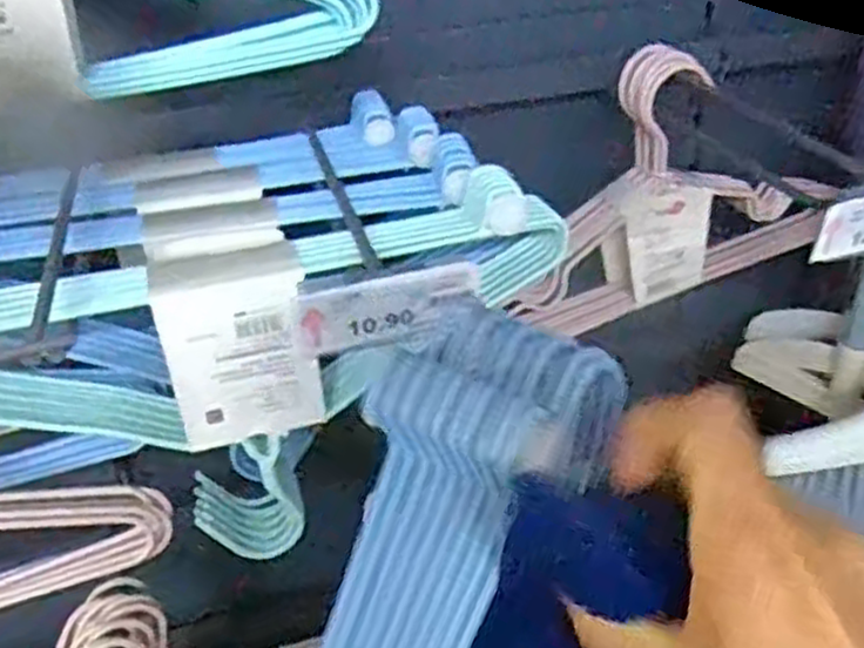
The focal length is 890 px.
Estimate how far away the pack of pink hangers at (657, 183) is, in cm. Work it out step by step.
Opposite edges: (696, 58), (565, 333)
Actual span ≈ 25.4 cm
Span in the image = √((696 − 565)² + (333 − 58)²) = 305 px
Distance from the camera = focal length × actual span ÷ span in the image = 890 × 25.4 ÷ 305 = 74.1 cm
